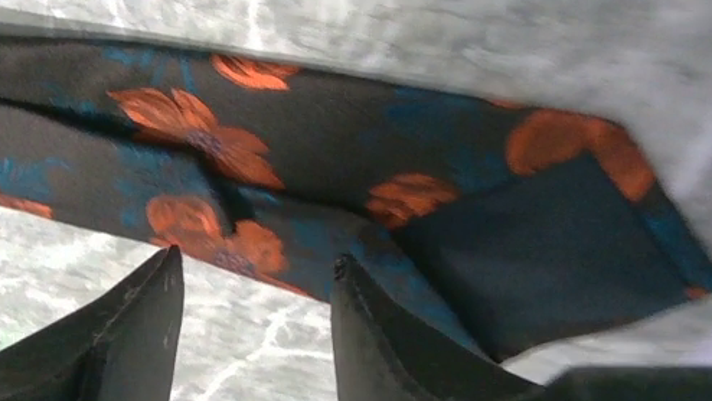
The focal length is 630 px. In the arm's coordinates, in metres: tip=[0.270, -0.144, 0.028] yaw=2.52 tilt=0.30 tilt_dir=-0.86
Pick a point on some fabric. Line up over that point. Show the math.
Fabric: at (273, 166)
Going straight down, the gripper lands at: (269, 228)
Error right in the picture ≈ 0.000 m
Error up in the picture ≈ 0.017 m
Picture right, in the arm's axes = (cos(yaw), sin(yaw)) = (cos(2.52), sin(2.52)) = (-0.813, 0.582)
Picture up, in the arm's axes = (-sin(yaw), cos(yaw)) = (-0.582, -0.813)
Move = error right · picture right + error up · picture up = 0.000 · (-0.813, 0.582) + 0.017 · (-0.582, -0.813) = (-0.010, -0.014) m
New position = tip + move = (0.270, -0.144) + (-0.010, -0.014) = (0.260, -0.158) m
Length of the move = √((-0.010)² + (-0.014)²) = 0.017 m
Lined up before the move (within 0.02 m)? 0.017 < 0.02, so yes
